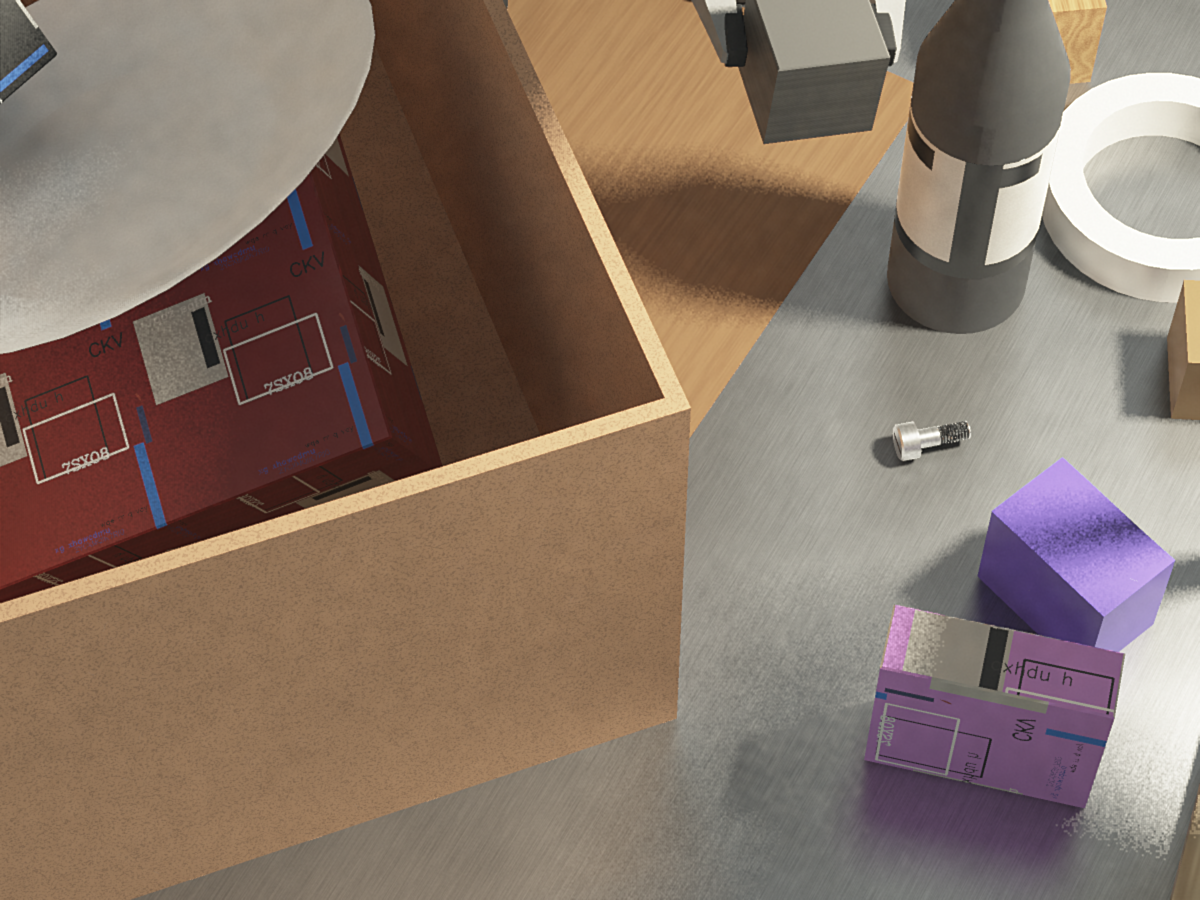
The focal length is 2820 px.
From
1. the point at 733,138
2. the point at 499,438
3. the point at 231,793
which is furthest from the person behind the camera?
the point at 733,138

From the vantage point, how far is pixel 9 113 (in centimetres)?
108.2

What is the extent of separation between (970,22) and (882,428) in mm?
190

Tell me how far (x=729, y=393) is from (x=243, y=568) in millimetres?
336

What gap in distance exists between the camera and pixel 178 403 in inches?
41.28

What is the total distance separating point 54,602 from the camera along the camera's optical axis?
2.873 feet

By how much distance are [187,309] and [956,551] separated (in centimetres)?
32.4

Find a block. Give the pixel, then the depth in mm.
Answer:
[1074, 562], 1079 mm

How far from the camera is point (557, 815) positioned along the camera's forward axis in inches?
42.41

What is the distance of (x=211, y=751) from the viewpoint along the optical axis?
987 mm

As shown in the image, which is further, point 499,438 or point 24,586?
point 499,438

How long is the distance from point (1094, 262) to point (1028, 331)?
4.2cm

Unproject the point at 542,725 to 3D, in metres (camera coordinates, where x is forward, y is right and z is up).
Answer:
(1.063, -0.022, -0.104)

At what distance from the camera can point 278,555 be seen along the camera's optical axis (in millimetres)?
898

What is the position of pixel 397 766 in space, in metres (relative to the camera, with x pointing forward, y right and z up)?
(1.048, -0.075, -0.118)

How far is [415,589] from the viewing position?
946 mm

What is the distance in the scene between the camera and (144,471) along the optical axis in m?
1.05

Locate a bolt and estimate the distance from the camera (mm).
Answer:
(926, 437), 1156 mm

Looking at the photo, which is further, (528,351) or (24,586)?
(528,351)
